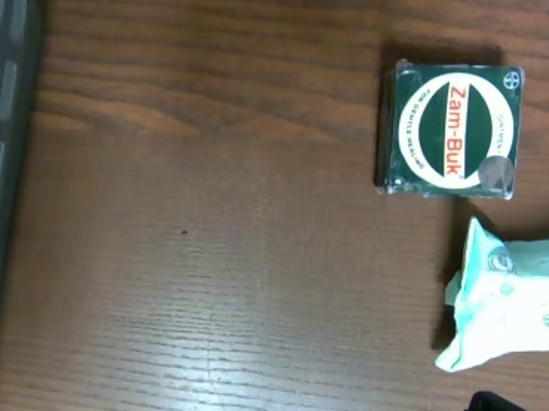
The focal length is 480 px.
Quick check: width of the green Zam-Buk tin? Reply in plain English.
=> To grasp the green Zam-Buk tin, the gripper must open about 0.063 meters.
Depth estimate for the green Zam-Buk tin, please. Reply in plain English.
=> Measured from the camera, the green Zam-Buk tin is 0.231 meters away.
